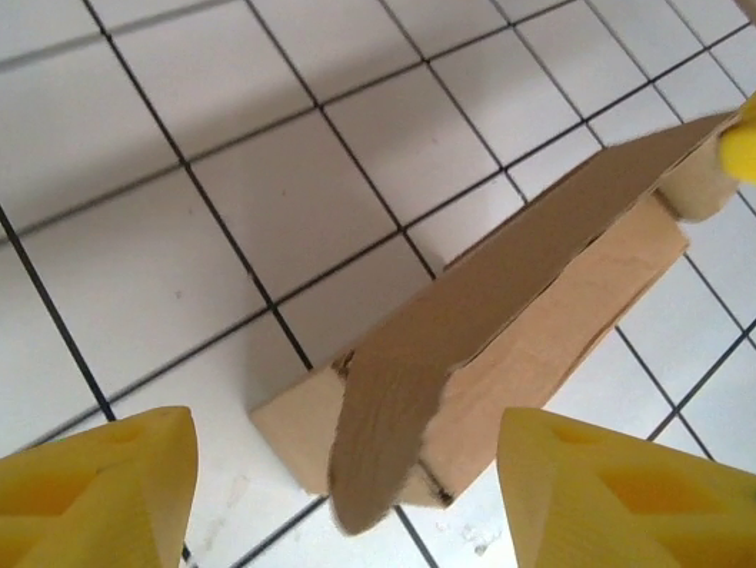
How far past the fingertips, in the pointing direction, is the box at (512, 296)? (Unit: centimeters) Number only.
6.1

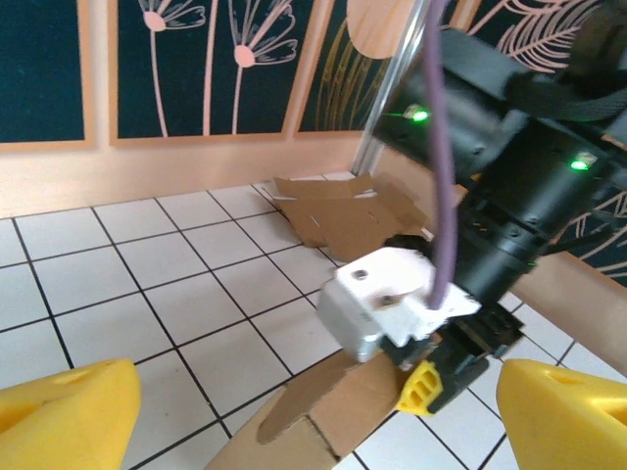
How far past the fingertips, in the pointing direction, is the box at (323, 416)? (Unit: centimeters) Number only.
8.6

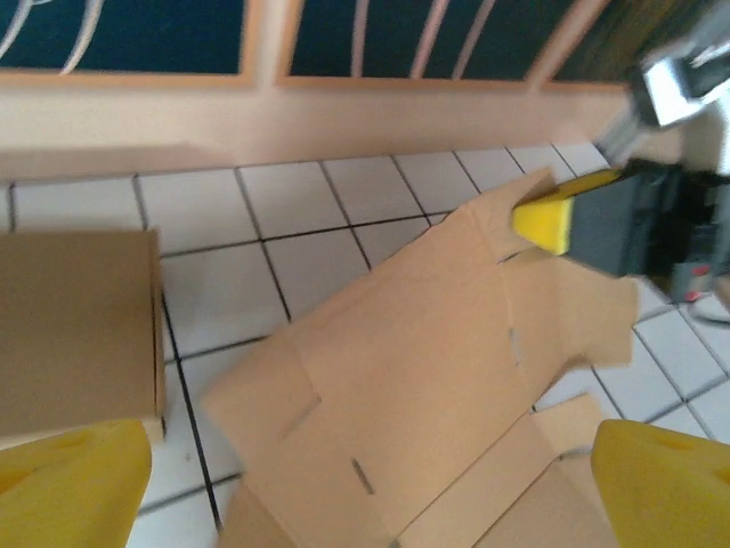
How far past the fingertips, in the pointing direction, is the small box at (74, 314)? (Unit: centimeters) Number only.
19.2

